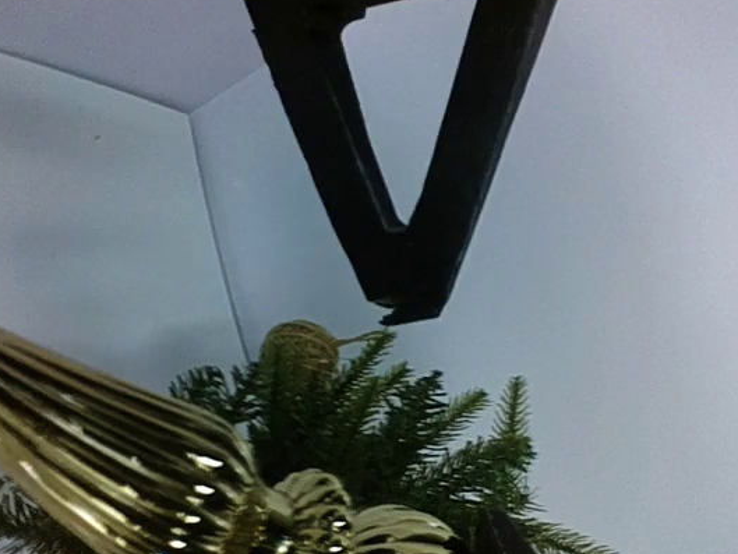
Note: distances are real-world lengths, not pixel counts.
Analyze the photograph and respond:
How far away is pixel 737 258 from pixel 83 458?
611 mm

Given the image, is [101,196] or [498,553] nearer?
[498,553]

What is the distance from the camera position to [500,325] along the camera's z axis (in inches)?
22.00

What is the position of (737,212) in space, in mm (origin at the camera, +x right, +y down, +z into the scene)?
(429, -79, 444)

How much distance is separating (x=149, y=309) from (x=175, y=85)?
1.103 feet

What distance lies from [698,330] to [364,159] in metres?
0.55

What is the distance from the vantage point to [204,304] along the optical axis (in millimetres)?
624

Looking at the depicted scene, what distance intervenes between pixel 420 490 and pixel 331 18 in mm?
197

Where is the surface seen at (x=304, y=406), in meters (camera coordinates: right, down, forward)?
(-0.031, 0.062, 0.223)

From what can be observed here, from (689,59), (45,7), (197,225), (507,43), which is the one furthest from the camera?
(197,225)

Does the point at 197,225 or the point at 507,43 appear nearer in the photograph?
the point at 507,43

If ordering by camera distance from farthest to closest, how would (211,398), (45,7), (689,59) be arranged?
(689,59)
(45,7)
(211,398)

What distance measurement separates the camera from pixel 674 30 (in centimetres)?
45.9

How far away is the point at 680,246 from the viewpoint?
1.557 feet

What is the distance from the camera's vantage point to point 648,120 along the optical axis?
48.3 cm

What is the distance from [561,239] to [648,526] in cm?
38.4

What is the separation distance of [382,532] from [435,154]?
0.221 ft

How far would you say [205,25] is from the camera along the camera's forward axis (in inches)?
21.08

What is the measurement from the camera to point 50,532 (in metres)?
0.18

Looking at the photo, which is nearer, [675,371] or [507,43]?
[507,43]

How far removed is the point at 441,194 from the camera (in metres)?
0.08

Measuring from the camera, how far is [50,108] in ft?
1.52

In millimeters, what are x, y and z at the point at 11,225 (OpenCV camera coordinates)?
(-357, -55, 389)
